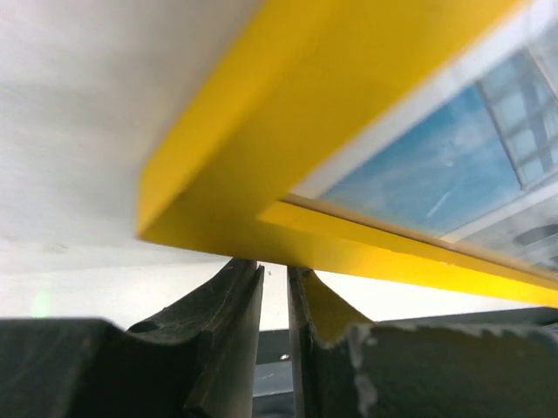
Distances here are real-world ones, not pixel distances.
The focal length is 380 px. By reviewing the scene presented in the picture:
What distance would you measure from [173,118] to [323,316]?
0.053m

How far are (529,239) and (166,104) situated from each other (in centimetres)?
18.1

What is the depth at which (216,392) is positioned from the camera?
0.069 meters

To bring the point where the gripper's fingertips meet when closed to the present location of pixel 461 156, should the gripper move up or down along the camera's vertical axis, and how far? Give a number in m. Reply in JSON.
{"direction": "up", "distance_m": 0.034}

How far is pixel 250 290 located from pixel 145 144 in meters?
0.055

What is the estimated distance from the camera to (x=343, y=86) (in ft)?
0.211

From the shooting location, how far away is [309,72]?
61 mm

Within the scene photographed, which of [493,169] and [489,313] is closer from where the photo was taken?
[493,169]

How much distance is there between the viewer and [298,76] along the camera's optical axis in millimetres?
61

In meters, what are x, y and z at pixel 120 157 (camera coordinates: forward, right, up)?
(0.090, -0.038, 0.012)

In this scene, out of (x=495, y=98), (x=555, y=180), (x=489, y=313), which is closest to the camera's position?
(x=495, y=98)

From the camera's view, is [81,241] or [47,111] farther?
[81,241]

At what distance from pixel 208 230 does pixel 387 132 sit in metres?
0.053

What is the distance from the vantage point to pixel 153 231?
9.4 cm

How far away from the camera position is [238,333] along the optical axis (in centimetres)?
9.5

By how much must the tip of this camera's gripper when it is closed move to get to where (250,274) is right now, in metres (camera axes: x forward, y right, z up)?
(-0.027, -0.006, -0.003)

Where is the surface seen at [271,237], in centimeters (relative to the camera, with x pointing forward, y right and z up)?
(11.0, -0.2, -0.8)

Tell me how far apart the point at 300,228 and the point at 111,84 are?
0.205 feet

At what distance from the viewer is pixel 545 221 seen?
0.535ft

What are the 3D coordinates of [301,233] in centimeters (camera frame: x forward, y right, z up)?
(11.2, 0.7, -0.7)

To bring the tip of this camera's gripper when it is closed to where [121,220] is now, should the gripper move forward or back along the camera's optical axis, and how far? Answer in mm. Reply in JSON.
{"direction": "back", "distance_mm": 35}

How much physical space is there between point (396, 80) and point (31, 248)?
4.73 inches

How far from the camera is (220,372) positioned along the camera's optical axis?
7.2cm

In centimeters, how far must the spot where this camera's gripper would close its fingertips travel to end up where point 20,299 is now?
10.7

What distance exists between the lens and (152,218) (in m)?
0.089

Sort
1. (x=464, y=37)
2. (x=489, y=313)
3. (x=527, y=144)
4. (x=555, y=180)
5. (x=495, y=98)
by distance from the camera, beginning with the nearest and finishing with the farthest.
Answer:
(x=464, y=37) → (x=495, y=98) → (x=527, y=144) → (x=555, y=180) → (x=489, y=313)
